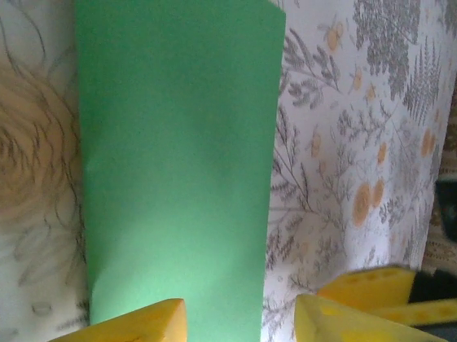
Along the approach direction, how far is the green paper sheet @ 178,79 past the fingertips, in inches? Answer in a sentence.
Along the gripper's pointing direction, the green paper sheet @ 178,79 lies ahead of the fingertips by 1.8 in.
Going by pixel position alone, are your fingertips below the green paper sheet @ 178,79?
Yes.
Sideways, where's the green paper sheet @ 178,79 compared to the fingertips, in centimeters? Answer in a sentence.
Centering the tool tip on the green paper sheet @ 178,79 calls for a sideways translation of 2.1 cm to the left.
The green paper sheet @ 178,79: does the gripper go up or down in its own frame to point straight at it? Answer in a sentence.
To aim directly at the green paper sheet @ 178,79, the end effector must shift, in its own frame, up.
